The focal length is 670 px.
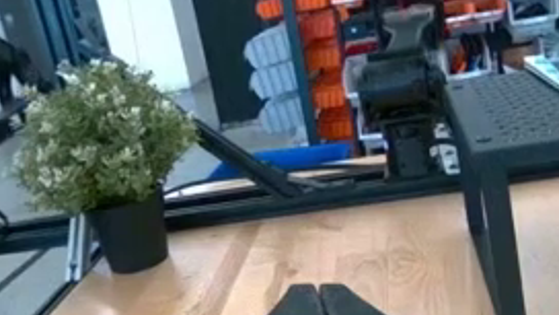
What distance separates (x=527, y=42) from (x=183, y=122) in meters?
1.91

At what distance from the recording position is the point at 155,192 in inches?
26.15

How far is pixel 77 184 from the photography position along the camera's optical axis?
0.60 m

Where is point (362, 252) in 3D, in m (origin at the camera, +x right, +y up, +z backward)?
(0.077, -0.089, -0.624)

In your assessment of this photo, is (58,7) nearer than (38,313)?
No

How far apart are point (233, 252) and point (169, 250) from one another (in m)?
0.09

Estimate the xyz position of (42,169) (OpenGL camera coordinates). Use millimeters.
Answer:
(-219, -12, -601)

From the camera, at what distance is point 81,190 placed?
606 millimetres

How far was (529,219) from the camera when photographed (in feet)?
2.04

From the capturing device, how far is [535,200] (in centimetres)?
66.0

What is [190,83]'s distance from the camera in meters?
5.33

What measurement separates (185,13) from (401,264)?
15.938 feet

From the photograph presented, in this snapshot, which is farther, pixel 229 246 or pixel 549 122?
pixel 229 246

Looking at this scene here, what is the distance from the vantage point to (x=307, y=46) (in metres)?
2.92

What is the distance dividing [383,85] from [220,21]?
14.380 ft

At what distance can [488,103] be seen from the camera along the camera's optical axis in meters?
0.50

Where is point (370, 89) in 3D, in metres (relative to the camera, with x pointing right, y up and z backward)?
(0.095, 0.070, -0.709)

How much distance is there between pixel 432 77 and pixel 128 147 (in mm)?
319

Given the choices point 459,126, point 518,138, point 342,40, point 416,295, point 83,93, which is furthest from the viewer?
point 342,40

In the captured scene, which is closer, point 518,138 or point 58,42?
point 518,138

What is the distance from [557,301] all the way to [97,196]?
1.329 ft

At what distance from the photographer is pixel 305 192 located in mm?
757

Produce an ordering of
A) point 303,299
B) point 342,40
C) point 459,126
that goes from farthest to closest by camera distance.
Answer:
point 342,40, point 459,126, point 303,299
